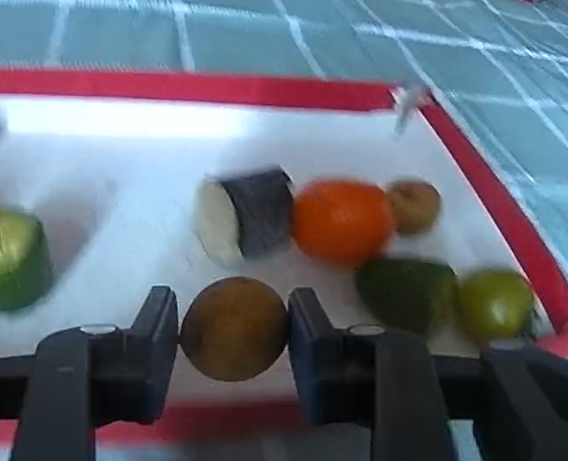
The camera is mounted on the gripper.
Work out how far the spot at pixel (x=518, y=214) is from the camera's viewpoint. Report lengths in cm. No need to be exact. 29 centimetres.
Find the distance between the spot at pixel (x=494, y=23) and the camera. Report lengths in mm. 610 millimetres.
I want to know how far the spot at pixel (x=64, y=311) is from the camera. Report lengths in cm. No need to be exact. 23 centimetres.
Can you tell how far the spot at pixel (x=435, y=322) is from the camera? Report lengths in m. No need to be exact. 0.25 metres.
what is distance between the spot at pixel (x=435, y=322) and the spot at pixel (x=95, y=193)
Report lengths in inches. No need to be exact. 6 inches.
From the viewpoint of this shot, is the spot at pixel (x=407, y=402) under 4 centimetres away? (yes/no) No.
